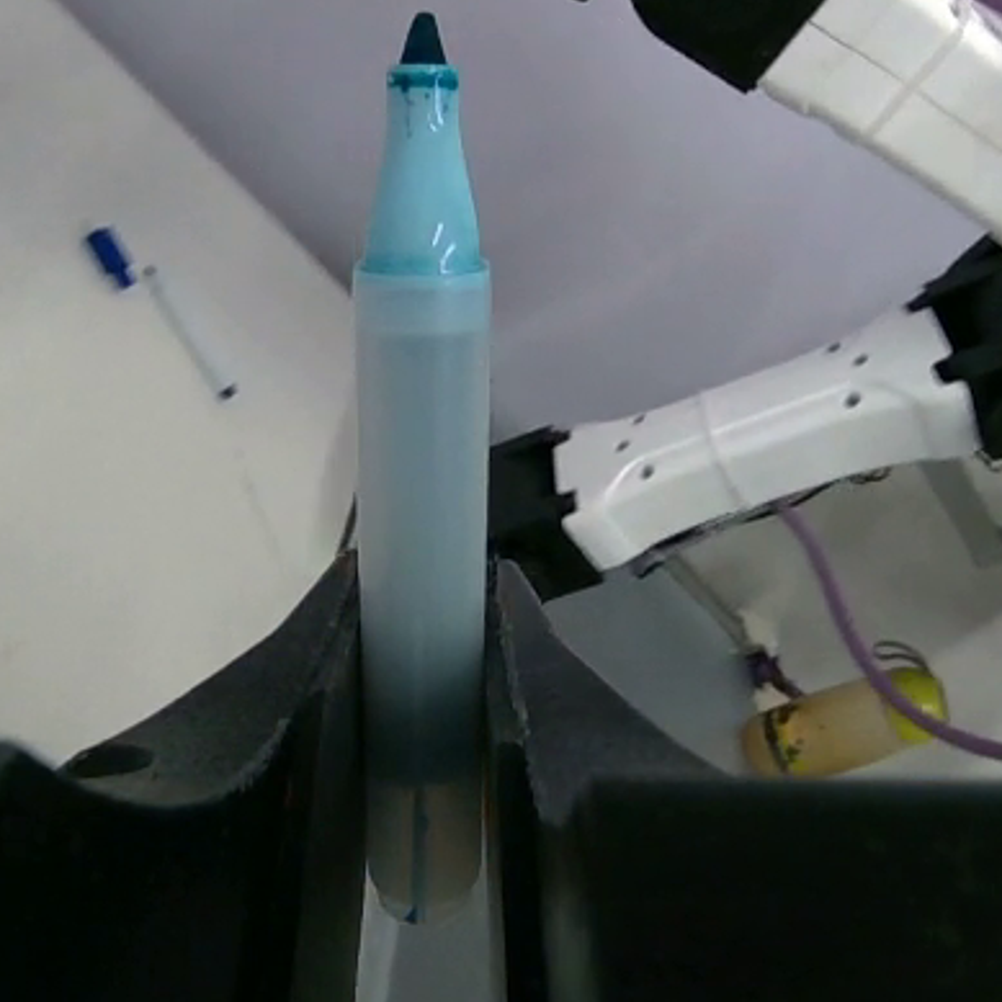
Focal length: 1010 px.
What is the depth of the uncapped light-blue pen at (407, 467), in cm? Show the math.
Physical size ≈ 1.4 cm
Edges: (359, 467), (488, 467)
Size in the image = 488 - 359 = 129 px
Depth = focal length · physical size / size in the image = 1010 · 1.4 / 129 = 11.0 cm
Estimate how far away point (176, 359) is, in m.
0.568
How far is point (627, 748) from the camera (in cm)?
8.0
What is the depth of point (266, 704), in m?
0.089
